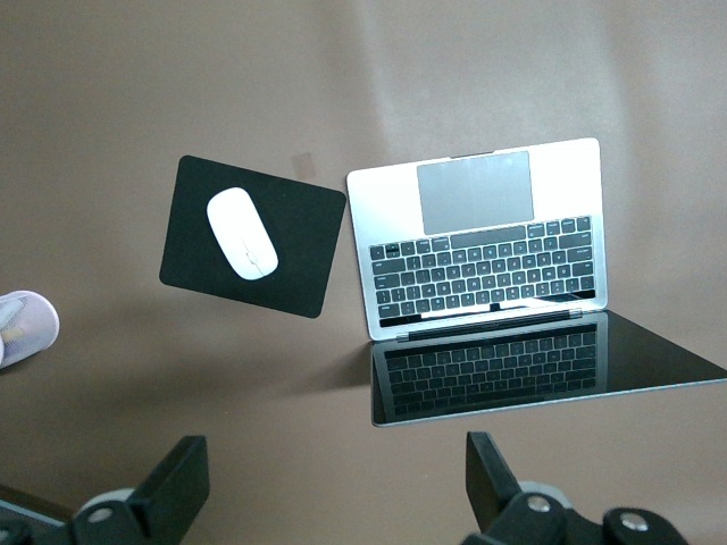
Query: How far back from the lens is pixel 493,178 in millimetres?
Result: 523mm
Query: Please report the distance between the lens and pixel 470,24. Use millimetres.
Result: 502mm
Query: what is distance of pixel 152,227 to the camera
Use millimetres.
Result: 538mm
Query: What's the length of the vector from pixel 152,227 to pixel 600,480 in millimetres?
Result: 672mm
Query: What's the distance from my viewpoint to pixel 356,250 in millimetres?
Result: 543mm
Query: What's the range from the camera to pixel 241,92 in millimetres?
Result: 514mm
Query: Would you say pixel 600,480 sits under 1000mm away from the camera? Return a boolean.
Result: true
Query: Along the viewing direction, how far away is pixel 310,461 in millimetres?
Result: 587mm
